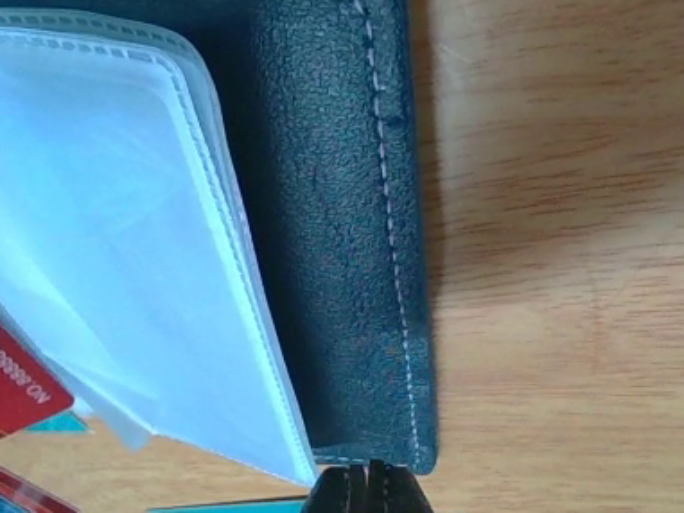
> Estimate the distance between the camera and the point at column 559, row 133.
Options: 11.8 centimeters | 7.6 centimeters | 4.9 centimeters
7.6 centimeters
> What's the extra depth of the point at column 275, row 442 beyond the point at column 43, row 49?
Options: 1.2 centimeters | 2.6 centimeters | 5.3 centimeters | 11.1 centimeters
5.3 centimeters
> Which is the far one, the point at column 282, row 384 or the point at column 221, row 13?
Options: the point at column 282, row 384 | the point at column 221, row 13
the point at column 282, row 384
